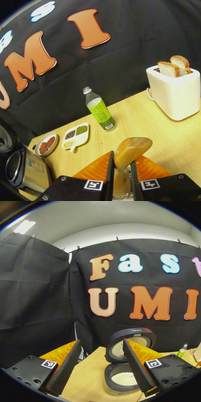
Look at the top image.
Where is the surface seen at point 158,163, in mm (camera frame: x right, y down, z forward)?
(139, 183, 194)

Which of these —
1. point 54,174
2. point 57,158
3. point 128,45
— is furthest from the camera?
point 128,45

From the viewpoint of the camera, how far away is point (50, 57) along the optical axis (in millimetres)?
497

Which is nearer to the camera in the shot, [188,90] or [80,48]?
[188,90]

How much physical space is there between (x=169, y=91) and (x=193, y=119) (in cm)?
15.0

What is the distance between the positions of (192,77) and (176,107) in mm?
110

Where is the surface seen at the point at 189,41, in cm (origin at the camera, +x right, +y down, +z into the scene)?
(51.1, -43.4, 37.5)

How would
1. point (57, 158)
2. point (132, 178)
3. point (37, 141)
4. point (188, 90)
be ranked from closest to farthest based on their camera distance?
point (132, 178)
point (188, 90)
point (57, 158)
point (37, 141)

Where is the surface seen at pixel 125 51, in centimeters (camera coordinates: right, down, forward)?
(12.2, -29.5, 49.8)

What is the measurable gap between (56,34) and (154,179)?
0.687 metres

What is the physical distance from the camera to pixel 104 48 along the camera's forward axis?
1.617 ft

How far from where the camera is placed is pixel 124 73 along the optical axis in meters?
0.553

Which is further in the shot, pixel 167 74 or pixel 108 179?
pixel 167 74

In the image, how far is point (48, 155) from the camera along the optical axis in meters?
0.448

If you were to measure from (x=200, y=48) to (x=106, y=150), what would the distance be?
0.775 metres

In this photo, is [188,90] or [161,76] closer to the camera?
[188,90]

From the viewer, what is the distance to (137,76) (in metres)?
0.557

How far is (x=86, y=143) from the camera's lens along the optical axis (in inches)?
16.15

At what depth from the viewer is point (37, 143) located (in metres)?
0.662

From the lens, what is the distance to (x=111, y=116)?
1.309 feet

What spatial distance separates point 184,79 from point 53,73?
59.4 centimetres

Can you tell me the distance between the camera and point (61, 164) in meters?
0.350

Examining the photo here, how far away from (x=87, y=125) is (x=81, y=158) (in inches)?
7.74
